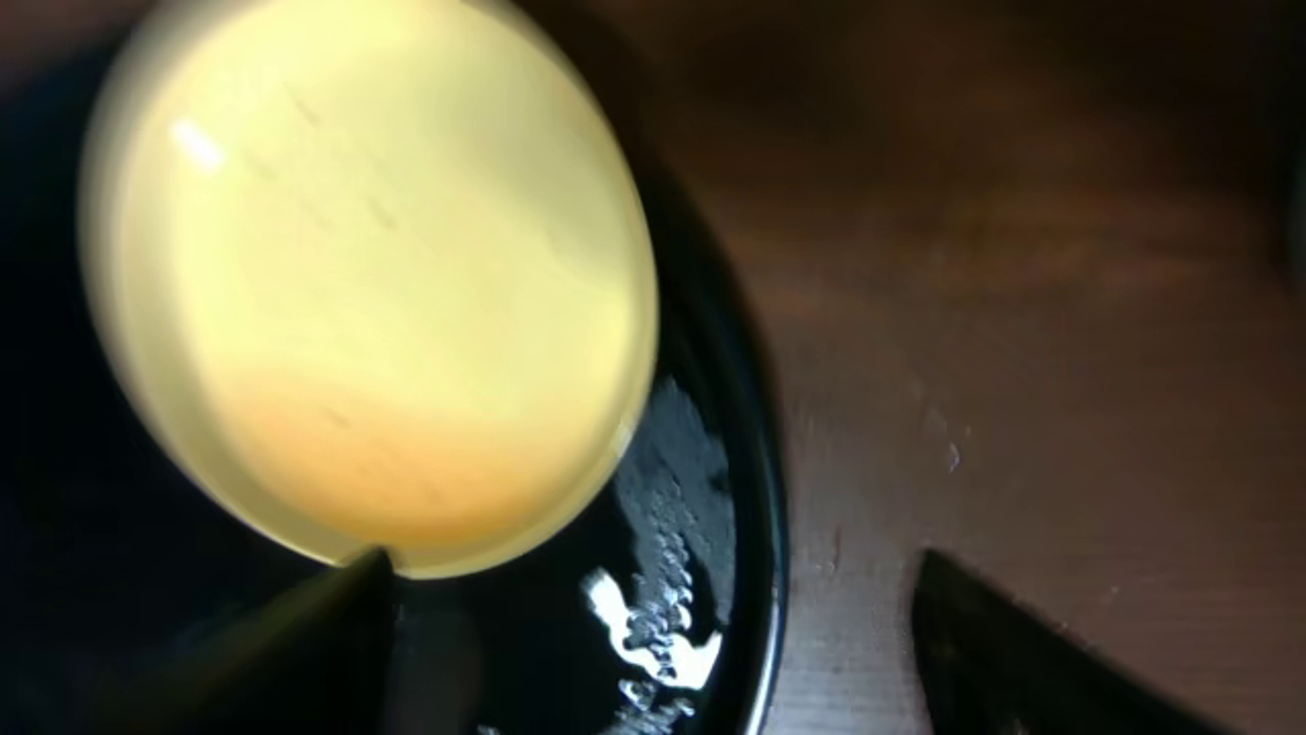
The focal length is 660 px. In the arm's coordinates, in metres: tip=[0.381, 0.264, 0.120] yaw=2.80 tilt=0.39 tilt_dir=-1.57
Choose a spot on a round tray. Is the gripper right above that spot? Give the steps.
Round tray: pixel (609, 635)
Where the gripper would land: (699, 450)
Error right in the image ≈ -0.031 m
Error up in the image ≈ -0.066 m
Image right, in the arm's axes = (cos(yaw), sin(yaw)) = (cos(2.80), sin(2.80)) = (-0.942, 0.335)
Image up, in the arm's axes = (-sin(yaw), cos(yaw)) = (-0.335, -0.942)
Move = error right × image right + error up × image up = -0.031 × (-0.942, 0.335) + (-0.066) × (-0.335, -0.942) = (0.051, 0.052) m
Target = tip + move = (0.381, 0.264) + (0.051, 0.052) = (0.432, 0.316) m
Length of the move = √(0.051² + 0.052²) = 0.073 m
Lined up (within 0.02 m)? 0.073 ≥ 0.02, so no
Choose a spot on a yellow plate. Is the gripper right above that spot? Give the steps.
Yellow plate: pixel (370, 254)
Where the gripper would land: (699, 450)
Error right in the image ≈ -0.112 m
Error up in the image ≈ 0.063 m
Image right, in the arm's axes = (cos(yaw), sin(yaw)) = (cos(2.80), sin(2.80)) = (-0.942, 0.335)
Image up, in the arm's axes = (-sin(yaw), cos(yaw)) = (-0.335, -0.942)
Move = error right × image right + error up × image up = -0.112 × (-0.942, 0.335) + 0.063 × (-0.335, -0.942) = (0.084, -0.097) m
Target = tip + move = (0.381, 0.264) + (0.084, -0.097) = (0.465, 0.167) m
Length of the move = √(0.084² + (-0.097)²) = 0.128 m
Lined up (within 0.02 m)? 0.128 ≥ 0.02, so no
